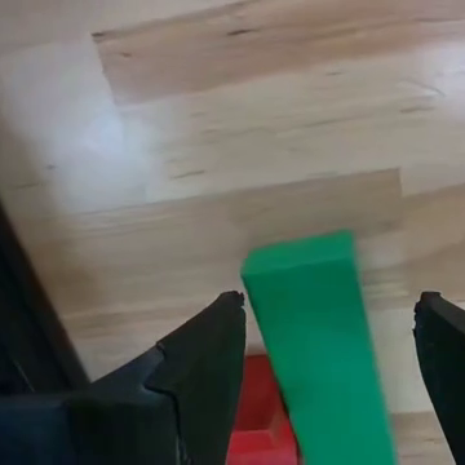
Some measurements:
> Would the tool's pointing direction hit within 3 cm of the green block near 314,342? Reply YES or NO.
YES
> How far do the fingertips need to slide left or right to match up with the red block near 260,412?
1.9 cm to the left
